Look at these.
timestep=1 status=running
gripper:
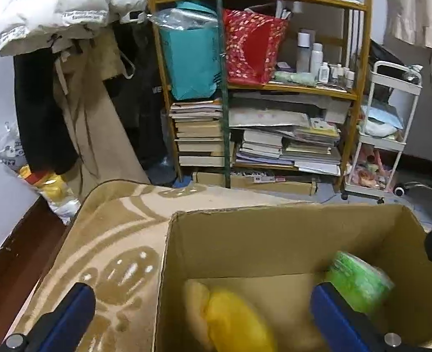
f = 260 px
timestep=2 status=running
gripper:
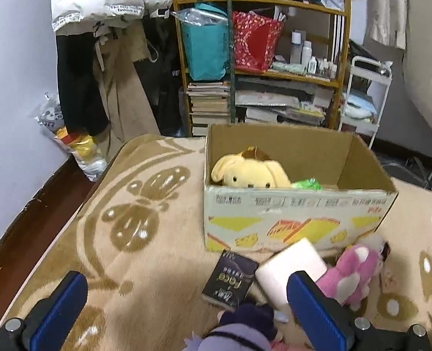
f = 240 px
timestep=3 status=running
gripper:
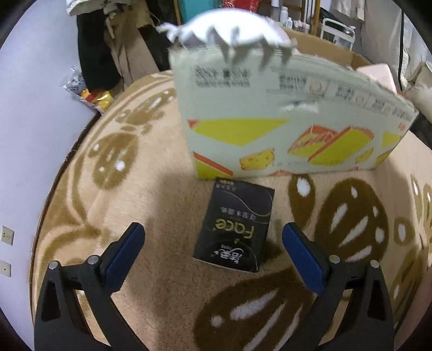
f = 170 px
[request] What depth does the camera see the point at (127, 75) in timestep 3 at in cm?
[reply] 69.2 centimetres
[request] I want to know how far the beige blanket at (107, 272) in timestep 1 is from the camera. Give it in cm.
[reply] 30.6 centimetres
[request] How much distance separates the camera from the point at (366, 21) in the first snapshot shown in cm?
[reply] 59.8 centimetres
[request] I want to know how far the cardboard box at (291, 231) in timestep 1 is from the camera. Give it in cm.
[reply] 23.5 centimetres
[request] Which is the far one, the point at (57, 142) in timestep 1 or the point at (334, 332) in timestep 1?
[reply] the point at (57, 142) in timestep 1
